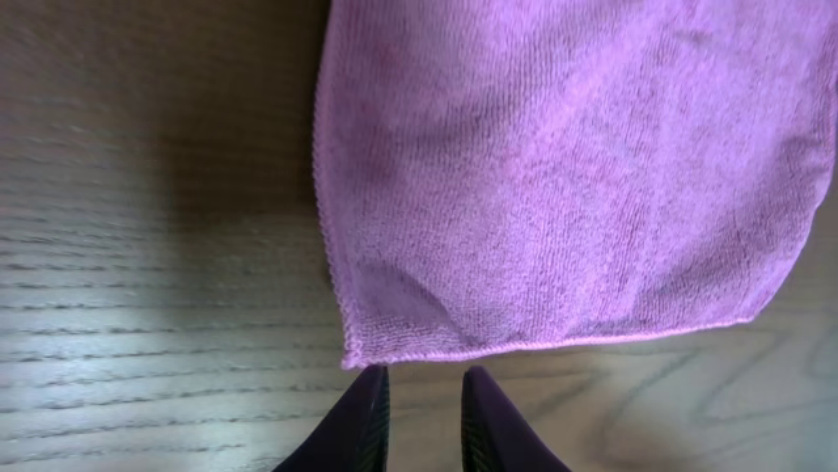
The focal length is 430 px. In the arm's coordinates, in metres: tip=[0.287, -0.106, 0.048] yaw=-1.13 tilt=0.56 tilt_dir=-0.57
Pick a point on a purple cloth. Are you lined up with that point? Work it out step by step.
Purple cloth: pixel (574, 148)
Going straight down, the gripper lands at: (357, 326)
Gap right in the image ≈ 0.104 m
Gap up in the image ≈ 0.056 m
Image right, in the arm's axes = (cos(yaw), sin(yaw)) = (cos(-1.13), sin(-1.13)) = (0.427, -0.904)
Image up, in the arm's axes = (-sin(yaw), cos(yaw)) = (0.904, 0.427)
Move = gap right × image right + gap up × image up = 0.104 × (0.427, -0.904) + 0.056 × (0.904, 0.427) = (0.095, -0.070) m
Goal = tip + move = (0.287, -0.106) + (0.095, -0.070) = (0.382, -0.176) m
Length of the move = √(0.095² + (-0.070)²) = 0.118 m
Lined up (within 0.02 m)? 0.118 ≥ 0.02, so no
